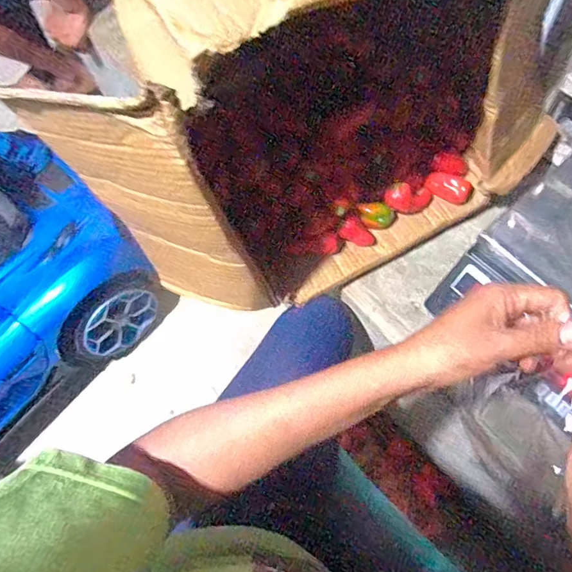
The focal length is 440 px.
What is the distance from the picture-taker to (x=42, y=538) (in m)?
0.23

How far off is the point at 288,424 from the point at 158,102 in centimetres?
26.1

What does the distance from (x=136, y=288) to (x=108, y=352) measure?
0.629 feet

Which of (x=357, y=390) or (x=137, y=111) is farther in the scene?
(x=137, y=111)

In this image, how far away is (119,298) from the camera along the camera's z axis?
1006mm

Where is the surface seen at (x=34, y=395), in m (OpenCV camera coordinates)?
(-0.536, 0.237, 1.006)

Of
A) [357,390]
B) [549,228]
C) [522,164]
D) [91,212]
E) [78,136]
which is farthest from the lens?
[91,212]

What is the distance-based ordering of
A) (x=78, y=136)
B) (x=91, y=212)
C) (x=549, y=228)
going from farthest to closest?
(x=91, y=212), (x=549, y=228), (x=78, y=136)

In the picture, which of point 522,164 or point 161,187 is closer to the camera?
point 161,187

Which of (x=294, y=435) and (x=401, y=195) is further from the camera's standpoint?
(x=401, y=195)

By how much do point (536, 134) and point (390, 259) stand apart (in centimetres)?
29.1

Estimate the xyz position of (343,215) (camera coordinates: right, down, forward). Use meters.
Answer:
(0.084, -0.100, 0.617)

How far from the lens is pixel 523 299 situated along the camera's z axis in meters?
0.29

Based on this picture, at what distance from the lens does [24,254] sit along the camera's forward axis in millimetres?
931

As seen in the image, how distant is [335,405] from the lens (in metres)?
0.32

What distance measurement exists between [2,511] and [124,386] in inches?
36.84

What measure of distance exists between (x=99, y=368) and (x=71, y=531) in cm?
97.4

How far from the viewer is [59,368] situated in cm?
101.1

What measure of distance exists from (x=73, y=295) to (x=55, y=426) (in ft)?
1.22

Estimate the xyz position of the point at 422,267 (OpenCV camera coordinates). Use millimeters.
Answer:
(209, -28, 649)

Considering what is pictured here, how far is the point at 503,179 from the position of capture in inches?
23.70

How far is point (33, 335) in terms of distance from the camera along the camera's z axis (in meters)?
0.93

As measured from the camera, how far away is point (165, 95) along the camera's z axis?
33.5cm
